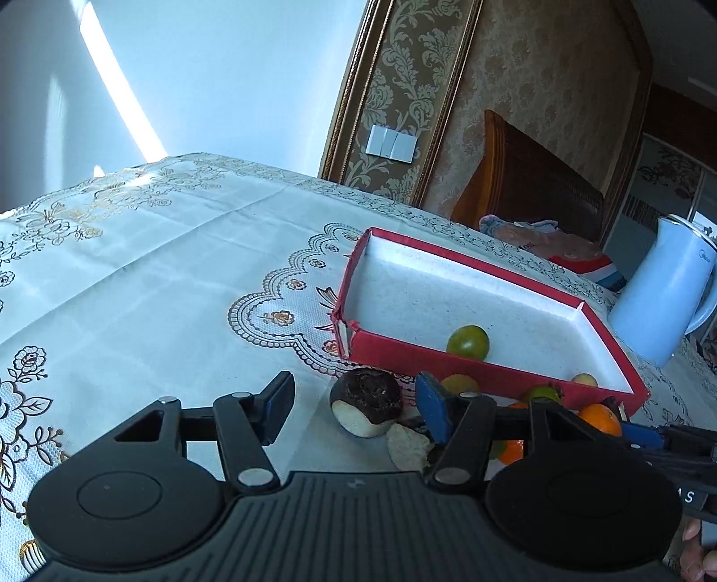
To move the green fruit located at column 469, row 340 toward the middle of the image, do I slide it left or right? left
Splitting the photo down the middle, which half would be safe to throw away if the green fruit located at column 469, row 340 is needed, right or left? left
